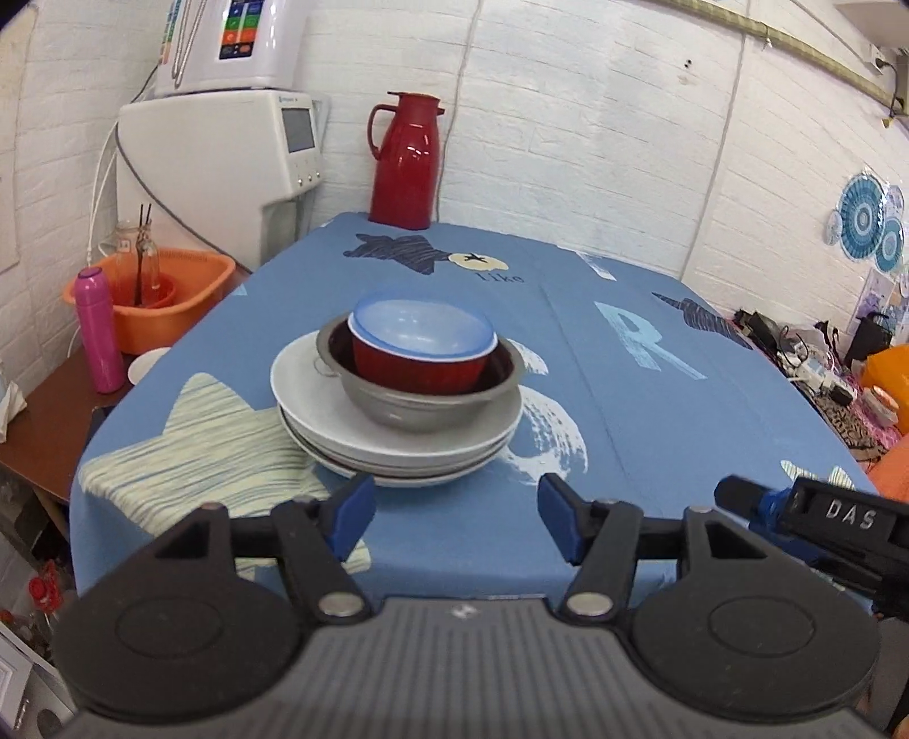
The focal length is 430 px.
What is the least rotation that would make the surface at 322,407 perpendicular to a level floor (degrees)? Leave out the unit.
77
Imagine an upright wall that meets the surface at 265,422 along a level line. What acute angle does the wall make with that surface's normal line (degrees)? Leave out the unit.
0
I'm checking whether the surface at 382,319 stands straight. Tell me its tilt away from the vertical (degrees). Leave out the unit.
87
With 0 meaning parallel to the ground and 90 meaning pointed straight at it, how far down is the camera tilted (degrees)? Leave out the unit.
31
